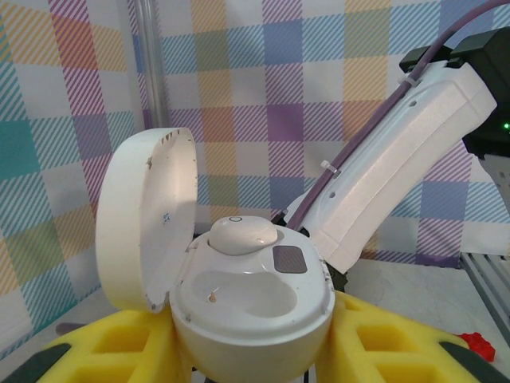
(1) Is the lid to the left or right of the white earbud in the image?
Solution: left
(2) If the white earbud is the reference, is the lid closer to the camera or farther away?
Solution: closer
